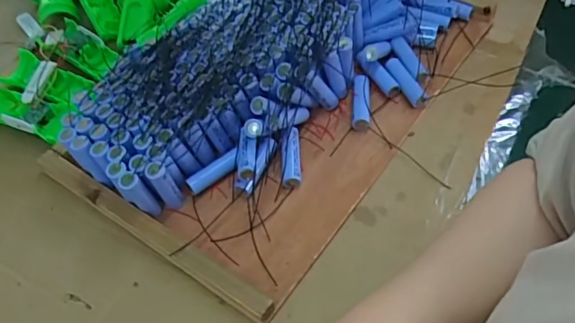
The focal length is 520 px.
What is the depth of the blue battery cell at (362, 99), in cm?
56.6
